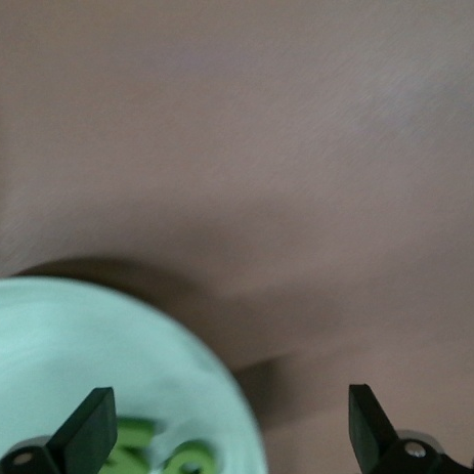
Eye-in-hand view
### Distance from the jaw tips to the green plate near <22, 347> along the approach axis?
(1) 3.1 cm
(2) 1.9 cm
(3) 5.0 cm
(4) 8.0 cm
1

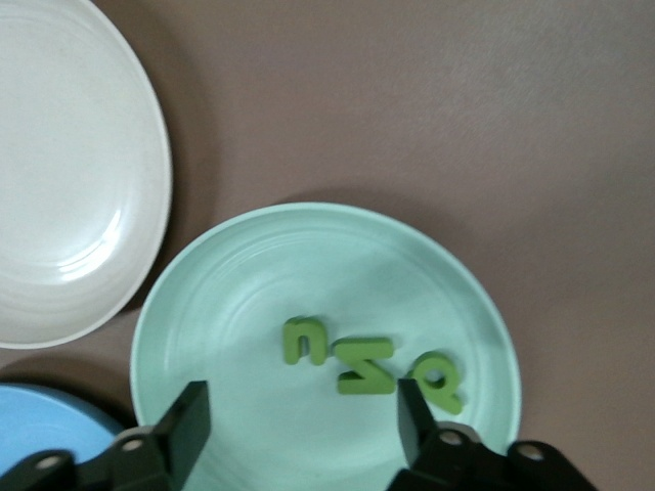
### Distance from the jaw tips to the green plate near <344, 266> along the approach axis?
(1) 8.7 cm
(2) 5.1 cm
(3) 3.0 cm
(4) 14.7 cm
2

